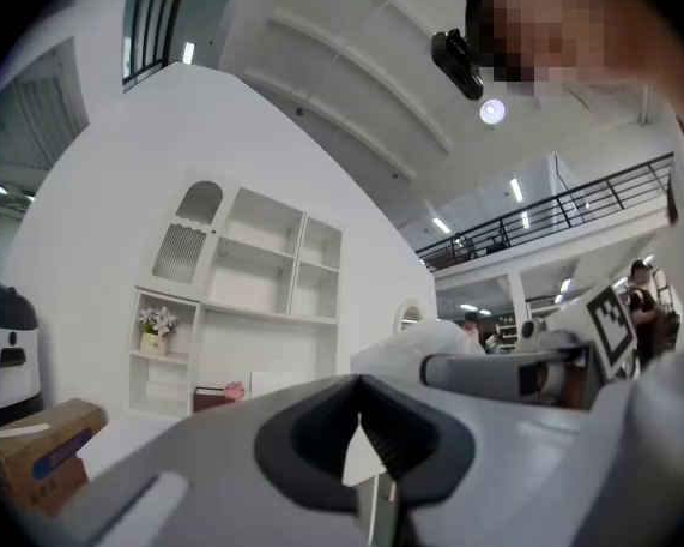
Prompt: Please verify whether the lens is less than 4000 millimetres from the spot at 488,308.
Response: no

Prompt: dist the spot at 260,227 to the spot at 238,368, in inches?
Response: Around 34.5 inches.

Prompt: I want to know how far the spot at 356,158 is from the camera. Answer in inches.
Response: Depth: 182.9 inches.

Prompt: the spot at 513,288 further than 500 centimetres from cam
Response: no

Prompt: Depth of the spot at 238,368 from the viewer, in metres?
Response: It's 0.847 metres away.

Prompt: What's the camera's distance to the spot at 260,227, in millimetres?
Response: Roughly 1144 millimetres.

